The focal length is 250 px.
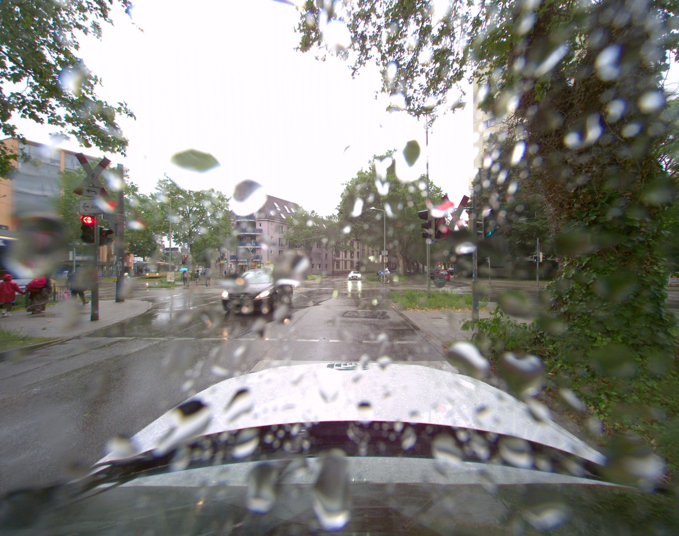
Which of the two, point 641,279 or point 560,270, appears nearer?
point 641,279

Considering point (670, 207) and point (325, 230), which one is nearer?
point (670, 207)

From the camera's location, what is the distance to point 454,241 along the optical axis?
277 inches

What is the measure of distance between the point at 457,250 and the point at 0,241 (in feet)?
144

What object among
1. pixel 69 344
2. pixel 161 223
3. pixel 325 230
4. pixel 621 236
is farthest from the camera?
pixel 325 230

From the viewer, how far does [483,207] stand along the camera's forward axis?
6.83 metres

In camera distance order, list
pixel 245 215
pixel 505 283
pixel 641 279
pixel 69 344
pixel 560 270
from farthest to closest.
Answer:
pixel 245 215, pixel 560 270, pixel 641 279, pixel 505 283, pixel 69 344

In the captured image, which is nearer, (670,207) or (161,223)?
(670,207)

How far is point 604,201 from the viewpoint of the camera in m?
23.8

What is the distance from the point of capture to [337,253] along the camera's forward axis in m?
75.3

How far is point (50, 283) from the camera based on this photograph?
940 cm

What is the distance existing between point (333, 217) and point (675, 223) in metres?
53.7

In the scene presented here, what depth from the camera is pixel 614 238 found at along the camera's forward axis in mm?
24809

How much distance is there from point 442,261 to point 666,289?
2525 cm

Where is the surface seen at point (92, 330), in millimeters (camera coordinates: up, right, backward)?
(-1613, -6413, -6475)

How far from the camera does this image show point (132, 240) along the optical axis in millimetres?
8264

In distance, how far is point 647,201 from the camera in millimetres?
24380

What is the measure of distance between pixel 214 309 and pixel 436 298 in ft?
29.2

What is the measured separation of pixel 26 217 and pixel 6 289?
55448mm

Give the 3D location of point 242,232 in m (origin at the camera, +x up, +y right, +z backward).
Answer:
(7.09, -21.09, -52.68)

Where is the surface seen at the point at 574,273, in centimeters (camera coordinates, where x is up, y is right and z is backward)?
(-106, 3390, -3743)

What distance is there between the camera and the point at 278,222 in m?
56.1

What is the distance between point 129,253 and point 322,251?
61.2 m
